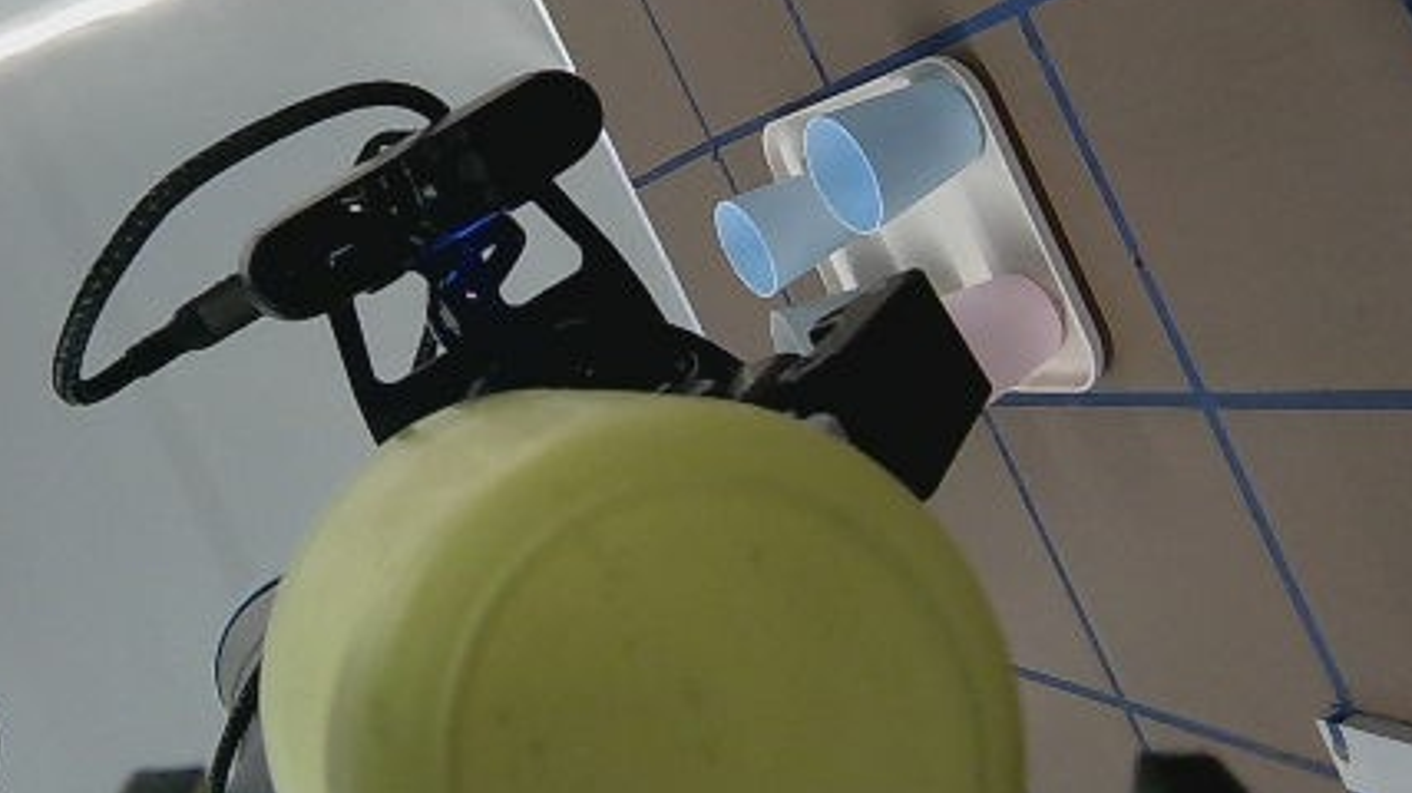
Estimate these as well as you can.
* **the cup at 891,147 physical width:** 6.4 centimetres.
* **the cup at 891,147 end-to-end length:** 10.5 centimetres.
* **distance from camera to the cup at 891,147:** 88.8 centimetres.
